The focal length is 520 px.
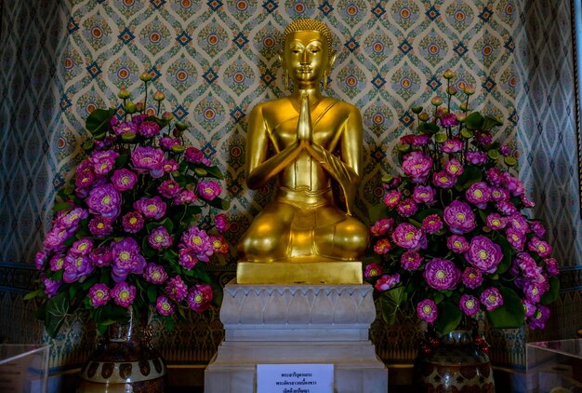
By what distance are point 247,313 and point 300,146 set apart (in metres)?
0.81

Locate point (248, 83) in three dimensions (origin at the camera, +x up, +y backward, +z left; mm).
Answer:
(672, -3115, 252)

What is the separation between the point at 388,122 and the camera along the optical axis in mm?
3100

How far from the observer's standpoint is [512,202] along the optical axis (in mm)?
2340

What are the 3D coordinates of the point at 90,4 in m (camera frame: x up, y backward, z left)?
(1.12, -3.04, 1.16)

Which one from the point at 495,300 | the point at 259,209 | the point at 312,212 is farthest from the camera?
the point at 259,209

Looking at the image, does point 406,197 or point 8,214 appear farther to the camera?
point 8,214

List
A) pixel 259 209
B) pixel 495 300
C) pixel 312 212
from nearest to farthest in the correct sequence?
pixel 495 300 < pixel 312 212 < pixel 259 209

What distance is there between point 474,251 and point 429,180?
42 cm

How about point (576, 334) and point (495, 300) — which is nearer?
point (495, 300)

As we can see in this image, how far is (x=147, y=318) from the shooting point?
90.8 inches

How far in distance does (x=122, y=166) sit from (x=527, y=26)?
2360 mm

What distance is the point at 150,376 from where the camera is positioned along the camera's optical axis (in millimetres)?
2201

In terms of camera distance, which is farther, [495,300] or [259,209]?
[259,209]

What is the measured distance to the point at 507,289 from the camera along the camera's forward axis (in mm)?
2152

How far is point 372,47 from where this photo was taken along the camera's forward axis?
3162 millimetres

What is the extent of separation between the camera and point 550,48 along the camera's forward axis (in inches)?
117

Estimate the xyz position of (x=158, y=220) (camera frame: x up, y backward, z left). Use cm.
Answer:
(-10, -221, 56)

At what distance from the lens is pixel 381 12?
3197 millimetres

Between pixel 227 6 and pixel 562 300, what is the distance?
2.52 m

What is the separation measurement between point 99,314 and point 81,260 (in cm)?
23

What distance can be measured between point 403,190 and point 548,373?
3.93ft

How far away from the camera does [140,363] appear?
86.4 inches
